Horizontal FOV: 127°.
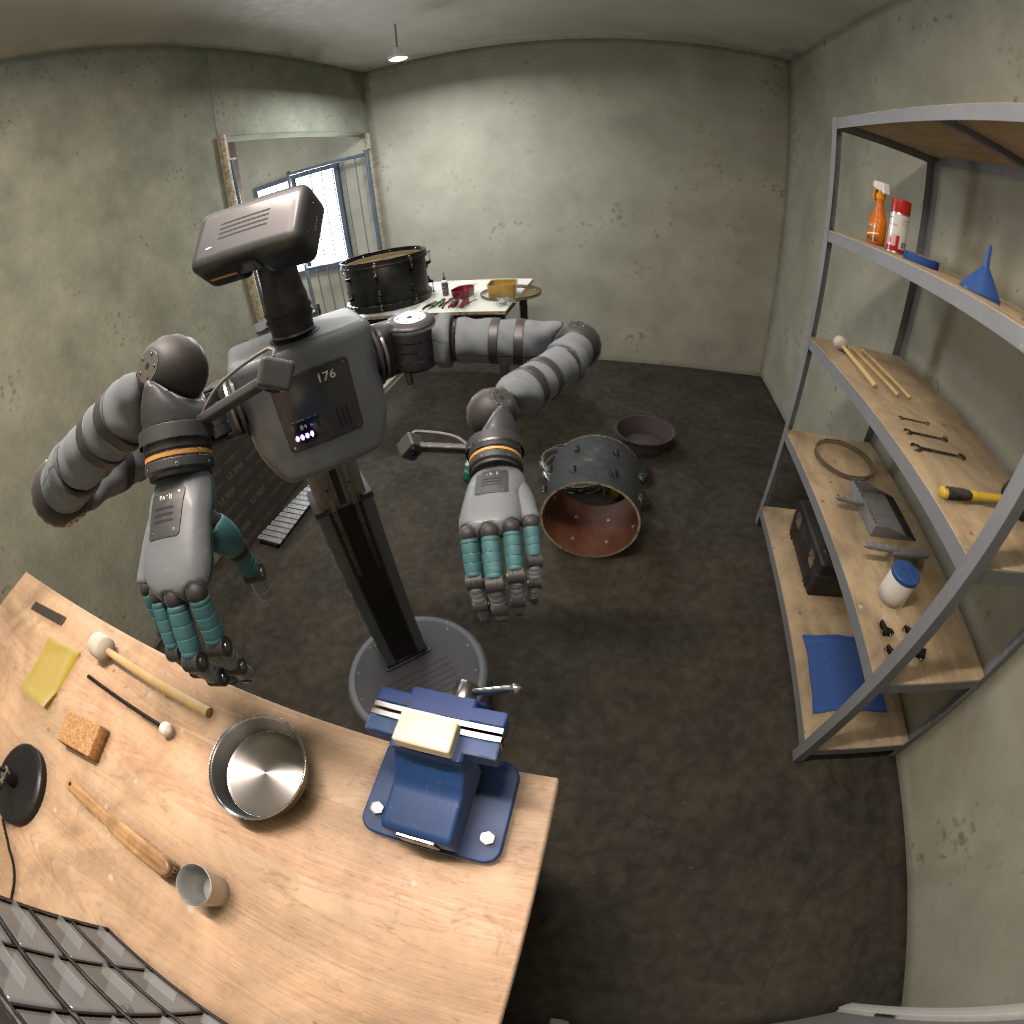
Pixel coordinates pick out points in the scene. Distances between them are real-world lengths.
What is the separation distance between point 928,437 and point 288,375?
1.409m

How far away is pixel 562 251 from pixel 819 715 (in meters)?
3.246

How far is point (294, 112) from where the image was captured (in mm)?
1825

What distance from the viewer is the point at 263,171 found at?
9.397 feet

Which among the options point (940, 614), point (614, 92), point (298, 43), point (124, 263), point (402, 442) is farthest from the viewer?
point (614, 92)

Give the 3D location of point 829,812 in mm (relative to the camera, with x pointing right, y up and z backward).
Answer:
(1010, -956, -1009)

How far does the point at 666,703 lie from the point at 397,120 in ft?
13.050

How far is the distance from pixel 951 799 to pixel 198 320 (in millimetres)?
3415

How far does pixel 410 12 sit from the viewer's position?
134.7 centimetres

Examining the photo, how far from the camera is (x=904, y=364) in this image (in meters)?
1.266

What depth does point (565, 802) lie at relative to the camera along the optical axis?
46.93 inches

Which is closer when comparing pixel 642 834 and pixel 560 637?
pixel 642 834

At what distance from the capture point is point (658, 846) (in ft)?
3.449

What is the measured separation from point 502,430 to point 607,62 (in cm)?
333.7

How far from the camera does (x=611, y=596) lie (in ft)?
5.855

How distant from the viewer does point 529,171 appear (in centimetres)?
267.2

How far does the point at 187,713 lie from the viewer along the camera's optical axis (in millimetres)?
550

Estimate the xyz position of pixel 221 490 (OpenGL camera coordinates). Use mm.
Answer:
(-1429, 106, -1972)

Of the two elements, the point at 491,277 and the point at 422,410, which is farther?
the point at 491,277

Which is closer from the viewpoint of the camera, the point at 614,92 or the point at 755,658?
the point at 755,658

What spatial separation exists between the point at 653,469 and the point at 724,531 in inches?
21.85

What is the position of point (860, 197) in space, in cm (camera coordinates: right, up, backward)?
(166.3, 150.1, -139.8)

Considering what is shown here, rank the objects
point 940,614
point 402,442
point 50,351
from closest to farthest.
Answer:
point 402,442, point 940,614, point 50,351
